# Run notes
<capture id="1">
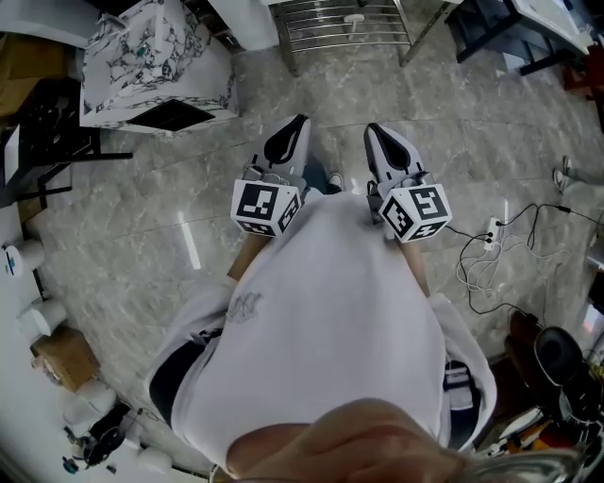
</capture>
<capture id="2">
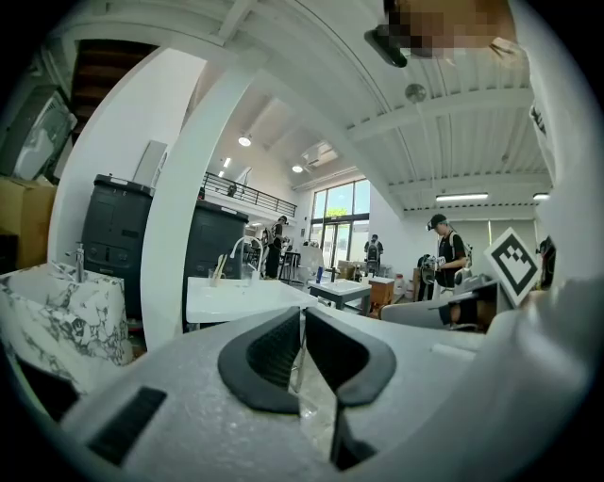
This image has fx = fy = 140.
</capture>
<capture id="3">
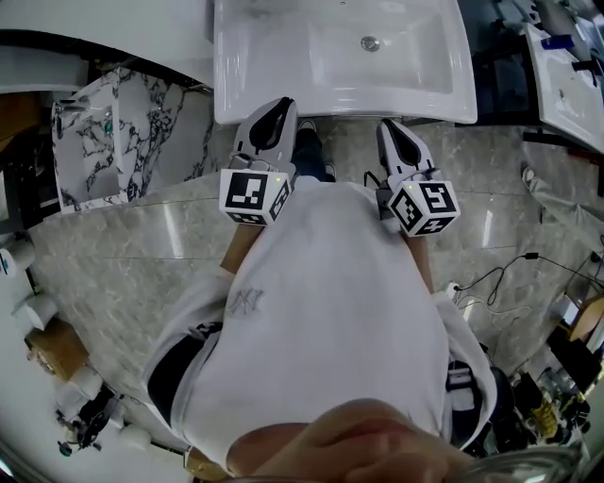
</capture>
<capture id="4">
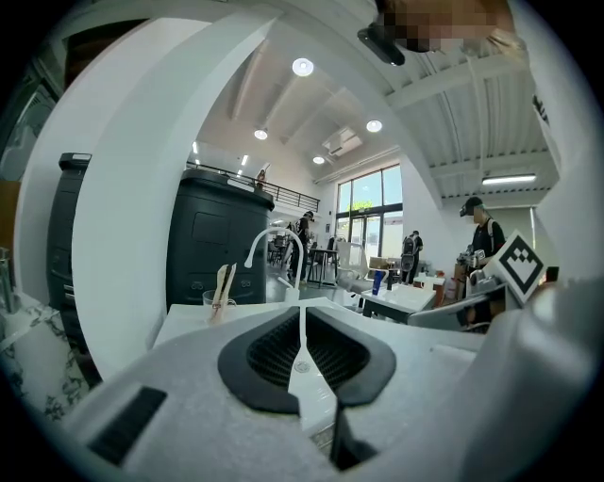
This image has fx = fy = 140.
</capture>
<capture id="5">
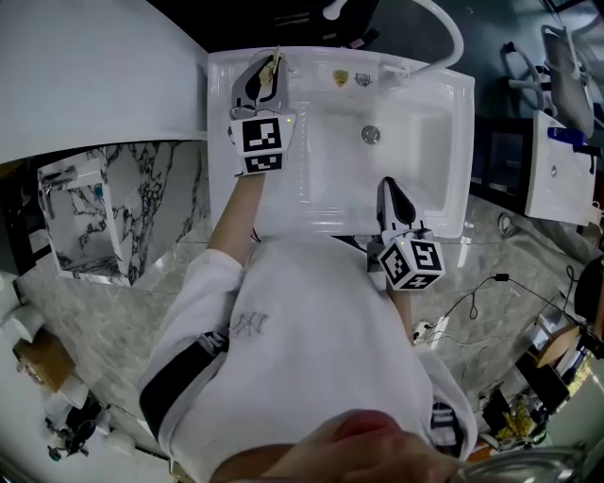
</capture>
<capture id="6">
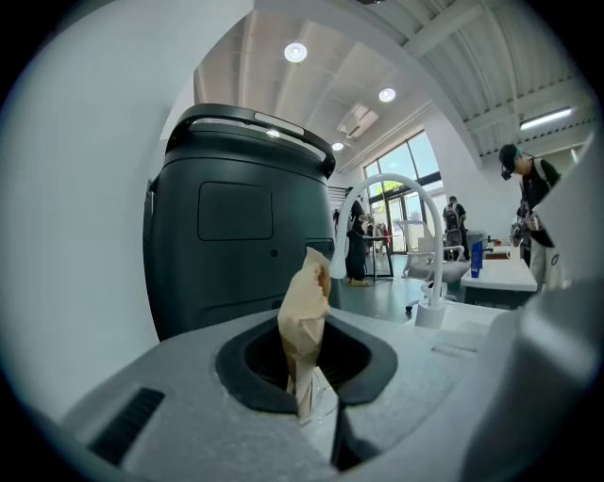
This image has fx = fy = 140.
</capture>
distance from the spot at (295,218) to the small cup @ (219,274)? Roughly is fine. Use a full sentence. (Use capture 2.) The actual distance between the spot at (295,218) and the small cup @ (219,274) is close to 6.7m.
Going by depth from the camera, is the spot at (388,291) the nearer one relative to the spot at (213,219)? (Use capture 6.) no
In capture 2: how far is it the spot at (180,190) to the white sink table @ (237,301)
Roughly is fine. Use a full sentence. As the crow flies, the spot at (180,190) to the white sink table @ (237,301) is 0.6m.
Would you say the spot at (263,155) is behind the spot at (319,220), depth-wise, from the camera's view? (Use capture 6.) no
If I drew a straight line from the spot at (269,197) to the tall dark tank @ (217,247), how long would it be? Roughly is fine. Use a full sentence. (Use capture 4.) Going straight from the spot at (269,197) to the tall dark tank @ (217,247) covers 0.4m.
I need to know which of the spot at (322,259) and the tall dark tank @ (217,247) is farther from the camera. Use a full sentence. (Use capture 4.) Ranking the spot at (322,259) and the tall dark tank @ (217,247) by depth, the farther comes out as the spot at (322,259).
